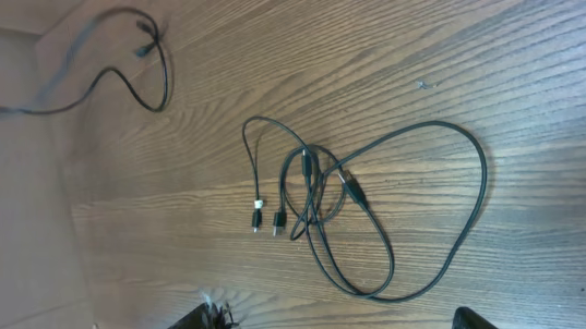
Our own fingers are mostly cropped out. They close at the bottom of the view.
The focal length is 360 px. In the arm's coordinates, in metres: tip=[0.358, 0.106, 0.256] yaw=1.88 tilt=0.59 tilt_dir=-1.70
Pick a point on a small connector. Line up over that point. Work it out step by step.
Small connector: at (278, 217)
Going straight down, the gripper lands at: (497, 186)
Gap right in the picture ≈ -0.259 m
Gap up in the picture ≈ -0.063 m
Picture right, in the arm's axes = (cos(yaw), sin(yaw)) = (cos(1.88), sin(1.88)) = (-0.304, 0.953)
Picture up, in the arm's axes = (-sin(yaw), cos(yaw)) = (-0.953, -0.304)
Move = gap right · picture right + gap up · picture up = -0.259 · (-0.304, 0.953) + (-0.063) · (-0.953, -0.304) = (0.139, -0.228) m
New position = tip + move = (0.358, 0.106) + (0.139, -0.228) = (0.497, -0.122) m
Distance to move = √(0.139² + (-0.228)²) = 0.267 m
Lined up before the move (within 0.02 m)? 0.267 ≥ 0.02, so no
